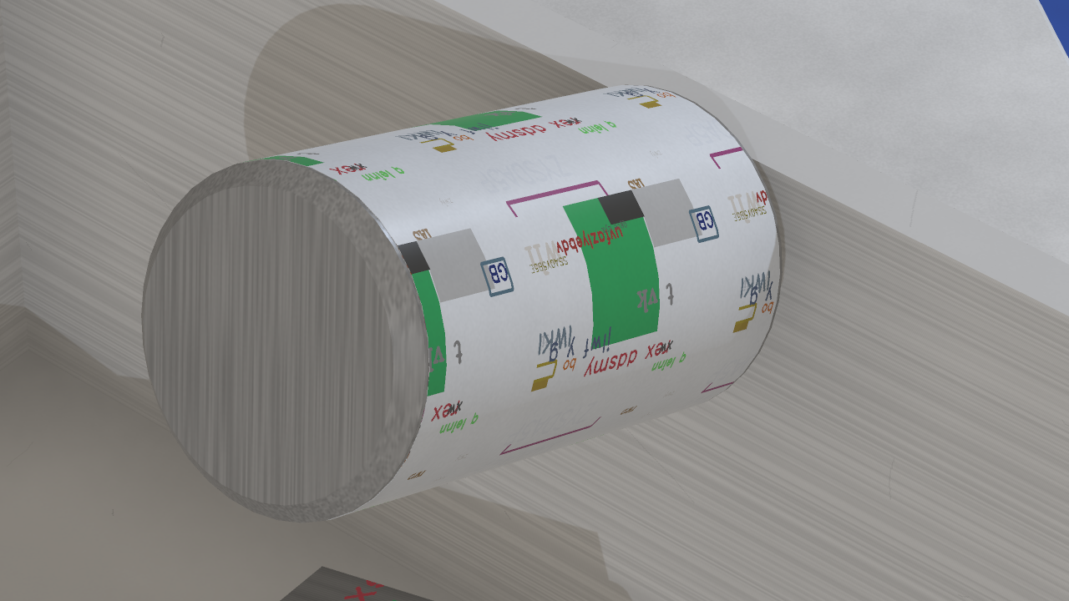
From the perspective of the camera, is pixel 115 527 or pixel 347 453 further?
pixel 115 527

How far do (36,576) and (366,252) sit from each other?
0.878ft

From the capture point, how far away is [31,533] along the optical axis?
3.404 feet

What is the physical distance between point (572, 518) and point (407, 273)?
20.5 cm

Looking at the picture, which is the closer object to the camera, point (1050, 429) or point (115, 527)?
point (1050, 429)

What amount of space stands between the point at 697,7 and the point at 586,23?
0.101 feet

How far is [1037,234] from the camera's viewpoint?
1.130m

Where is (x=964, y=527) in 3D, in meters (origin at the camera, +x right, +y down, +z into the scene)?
(0.086, 0.045, 0.896)

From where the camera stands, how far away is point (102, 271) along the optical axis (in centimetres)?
104.8

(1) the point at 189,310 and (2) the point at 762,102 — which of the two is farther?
(2) the point at 762,102

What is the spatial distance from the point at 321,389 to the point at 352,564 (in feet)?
0.793

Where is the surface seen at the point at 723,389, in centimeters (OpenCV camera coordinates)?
(3.7, 1.8, 88.4)

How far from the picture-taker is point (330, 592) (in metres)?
0.928

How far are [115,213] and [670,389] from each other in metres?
0.215

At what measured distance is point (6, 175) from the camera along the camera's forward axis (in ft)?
3.439

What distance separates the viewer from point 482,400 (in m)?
0.801

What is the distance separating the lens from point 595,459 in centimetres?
96.3

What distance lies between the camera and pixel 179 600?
1021 mm

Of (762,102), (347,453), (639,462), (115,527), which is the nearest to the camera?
(347,453)

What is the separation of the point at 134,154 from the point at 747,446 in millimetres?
173

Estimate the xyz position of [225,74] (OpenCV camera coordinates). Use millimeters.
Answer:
(-68, -49, 977)

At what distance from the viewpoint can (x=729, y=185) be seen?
34.02 inches

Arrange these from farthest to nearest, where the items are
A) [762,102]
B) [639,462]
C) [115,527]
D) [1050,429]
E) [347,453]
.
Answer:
1. [762,102]
2. [115,527]
3. [639,462]
4. [1050,429]
5. [347,453]
